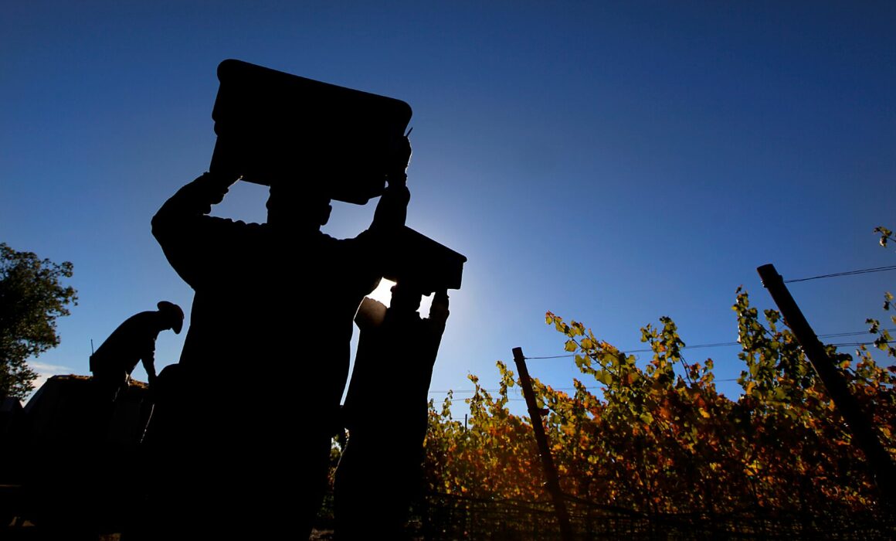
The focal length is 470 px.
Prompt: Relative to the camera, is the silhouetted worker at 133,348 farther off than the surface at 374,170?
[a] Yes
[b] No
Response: b

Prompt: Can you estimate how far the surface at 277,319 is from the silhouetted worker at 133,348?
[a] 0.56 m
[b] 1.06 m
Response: b

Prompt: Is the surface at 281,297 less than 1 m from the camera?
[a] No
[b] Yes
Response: a

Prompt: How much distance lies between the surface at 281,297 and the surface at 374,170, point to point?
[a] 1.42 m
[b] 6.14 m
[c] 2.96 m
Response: a

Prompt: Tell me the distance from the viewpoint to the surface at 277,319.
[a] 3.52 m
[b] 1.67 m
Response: a

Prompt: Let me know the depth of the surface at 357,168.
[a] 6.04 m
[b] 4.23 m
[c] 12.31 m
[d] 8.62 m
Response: b

